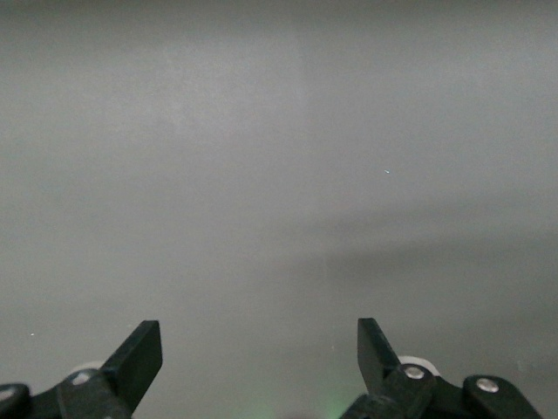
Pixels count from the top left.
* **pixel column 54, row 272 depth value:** 24 inches
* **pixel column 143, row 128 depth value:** 22 inches
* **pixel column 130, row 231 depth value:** 23 inches
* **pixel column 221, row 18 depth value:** 21 inches
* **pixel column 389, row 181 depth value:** 23 inches
